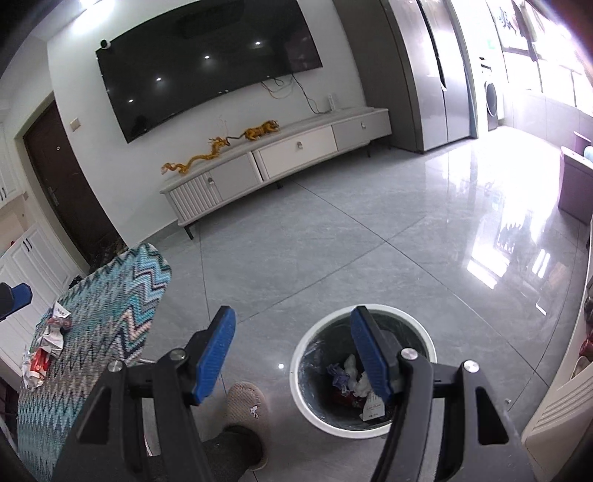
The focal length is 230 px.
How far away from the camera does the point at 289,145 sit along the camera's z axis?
140.0 centimetres

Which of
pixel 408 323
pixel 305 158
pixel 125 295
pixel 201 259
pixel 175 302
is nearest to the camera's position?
pixel 125 295

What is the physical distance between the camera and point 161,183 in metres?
1.407

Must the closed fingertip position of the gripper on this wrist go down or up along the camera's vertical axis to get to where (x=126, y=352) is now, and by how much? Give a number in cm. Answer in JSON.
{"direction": "down", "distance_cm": 9.5}

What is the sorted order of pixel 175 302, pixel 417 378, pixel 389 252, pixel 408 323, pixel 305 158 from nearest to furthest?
pixel 417 378 < pixel 408 323 < pixel 389 252 < pixel 175 302 < pixel 305 158

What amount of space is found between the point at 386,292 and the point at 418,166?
1121 mm

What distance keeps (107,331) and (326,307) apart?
25.15 inches

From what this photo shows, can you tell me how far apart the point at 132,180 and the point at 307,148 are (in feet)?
4.239

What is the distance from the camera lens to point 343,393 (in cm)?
41.2

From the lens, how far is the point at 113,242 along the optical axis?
1.857 m

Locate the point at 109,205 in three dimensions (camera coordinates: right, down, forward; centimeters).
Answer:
(-142.9, -33.9, 131.1)

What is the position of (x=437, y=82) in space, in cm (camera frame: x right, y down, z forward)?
(113.8, -131.6, 115.1)

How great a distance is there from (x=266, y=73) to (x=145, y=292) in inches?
64.23

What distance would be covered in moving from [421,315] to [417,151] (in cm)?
147.3

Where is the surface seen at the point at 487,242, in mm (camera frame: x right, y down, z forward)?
(807, -29, 688)

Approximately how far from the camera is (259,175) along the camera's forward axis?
1.431m

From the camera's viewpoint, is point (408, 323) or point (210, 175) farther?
point (210, 175)

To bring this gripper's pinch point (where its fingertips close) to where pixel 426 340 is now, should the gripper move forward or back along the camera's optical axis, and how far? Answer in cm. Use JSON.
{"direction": "forward", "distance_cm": 17.7}

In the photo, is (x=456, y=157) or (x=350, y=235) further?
(x=456, y=157)

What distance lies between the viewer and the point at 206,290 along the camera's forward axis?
98.6 centimetres

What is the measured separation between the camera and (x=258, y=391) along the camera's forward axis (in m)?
0.533

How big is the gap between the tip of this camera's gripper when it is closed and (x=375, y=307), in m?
0.313

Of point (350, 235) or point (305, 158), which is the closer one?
point (350, 235)

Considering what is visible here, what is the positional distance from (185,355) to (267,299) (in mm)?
786

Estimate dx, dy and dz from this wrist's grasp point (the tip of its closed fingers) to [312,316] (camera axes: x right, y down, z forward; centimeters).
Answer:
(6.2, 18.4, 60.1)

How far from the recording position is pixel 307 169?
177.4 centimetres

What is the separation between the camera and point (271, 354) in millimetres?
659
